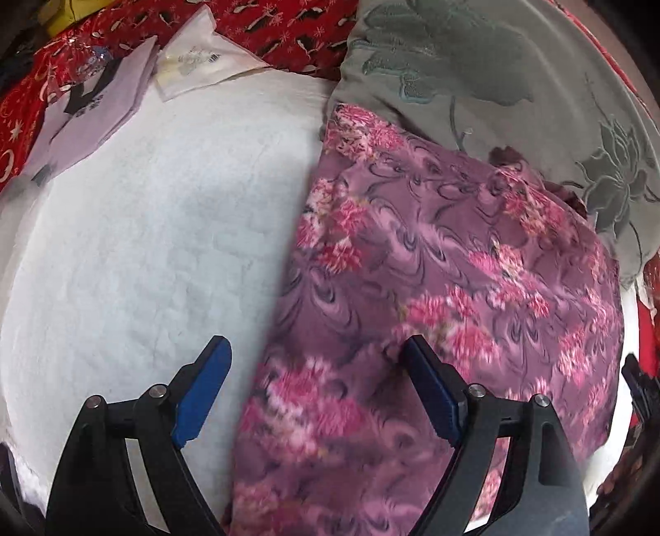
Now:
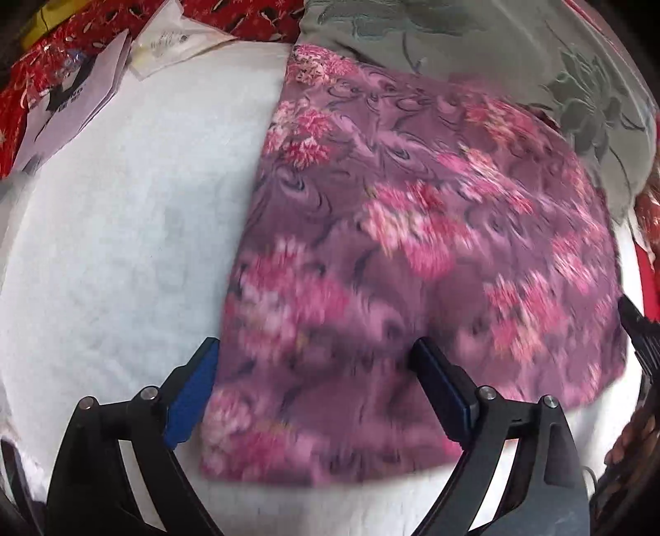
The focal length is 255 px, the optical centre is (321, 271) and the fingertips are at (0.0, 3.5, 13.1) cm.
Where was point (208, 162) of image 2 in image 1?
[235, 232]
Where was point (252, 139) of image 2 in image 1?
[283, 212]
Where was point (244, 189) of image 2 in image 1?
[273, 277]
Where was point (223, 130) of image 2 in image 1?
[252, 192]
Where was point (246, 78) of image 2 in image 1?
[278, 123]
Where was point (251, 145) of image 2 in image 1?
[282, 220]
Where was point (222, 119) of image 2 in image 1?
[251, 175]
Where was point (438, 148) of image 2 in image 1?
[472, 247]
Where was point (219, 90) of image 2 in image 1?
[249, 134]
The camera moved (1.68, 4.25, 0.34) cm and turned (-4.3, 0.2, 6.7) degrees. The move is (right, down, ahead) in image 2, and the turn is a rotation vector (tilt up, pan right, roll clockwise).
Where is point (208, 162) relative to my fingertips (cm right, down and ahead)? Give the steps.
Same point in image 1: (235, 232)
Lens distortion: too large to triangulate
Depth by eye: about 14.0 cm
Right of the camera: about -7.2 cm
Down from the camera: about -6.9 cm
From the fingertips = (right, down, depth) - fingertips = (-7.2, -6.9, 14.0) - (0.0, 3.5, 13.1) = (-7.2, -10.4, 0.9) cm
Between the fingers? no
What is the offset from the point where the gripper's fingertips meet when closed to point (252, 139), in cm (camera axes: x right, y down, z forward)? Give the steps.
Same point in image 1: (283, 212)
Lens distortion: too large to triangulate
Depth by eye: about 15.1 cm
Right of the camera: about -4.7 cm
Down from the camera: about -8.9 cm
From the fingertips = (right, down, depth) - fingertips = (-4.7, -8.9, 15.1) - (0.0, 3.5, 13.1) = (-4.7, -12.4, 2.0) cm
Between the fingers? no
